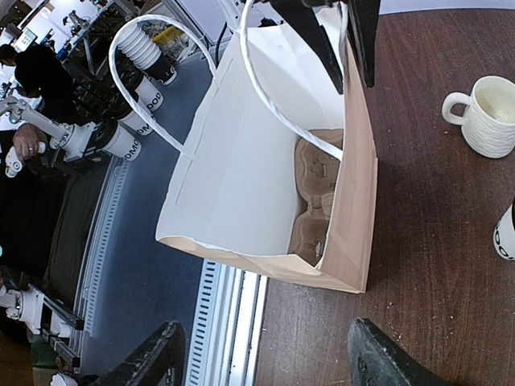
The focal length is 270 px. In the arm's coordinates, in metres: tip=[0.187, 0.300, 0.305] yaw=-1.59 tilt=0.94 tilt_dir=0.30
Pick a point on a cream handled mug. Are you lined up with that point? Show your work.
Cream handled mug: pixel (487, 122)
Going straight down, the gripper lands at: (351, 317)
Error right in the picture: about 0.238 m
Error up in the picture: about 0.209 m
Picture right, in the arm's axes = (cos(yaw), sin(yaw)) = (cos(-1.59), sin(-1.59)) = (-0.019, -1.000)
Picture up, in the arm's axes = (-sin(yaw), cos(yaw)) = (1.000, -0.019)
Move = error right * picture right + error up * picture up = 0.238 * (-0.019, -1.000) + 0.209 * (1.000, -0.019) = (0.204, -0.242) m
New position = tip + move = (0.187, 0.300) + (0.204, -0.242) = (0.391, 0.058) m
Distance to move = sqrt(0.204^2 + (-0.242)^2) = 0.317 m
Lined up (within 0.02 m)? 0.317 >= 0.02, so no
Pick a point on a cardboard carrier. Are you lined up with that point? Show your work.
Cardboard carrier: pixel (235, 211)
Going straight down, the gripper lands at: (351, 317)
Error right in the picture: about -0.084 m
Error up in the picture: about 0.111 m
Picture right, in the arm's axes = (cos(yaw), sin(yaw)) = (cos(-1.59), sin(-1.59)) = (-0.019, -1.000)
Picture up, in the arm's axes = (-sin(yaw), cos(yaw)) = (1.000, -0.019)
Move = error right * picture right + error up * picture up = -0.084 * (-0.019, -1.000) + 0.111 * (1.000, -0.019) = (0.113, 0.082) m
New position = tip + move = (0.187, 0.300) + (0.113, 0.082) = (0.300, 0.382) m
Distance to move = sqrt(0.113^2 + 0.082^2) = 0.140 m
Lined up (within 0.02 m)? 0.140 >= 0.02, so no
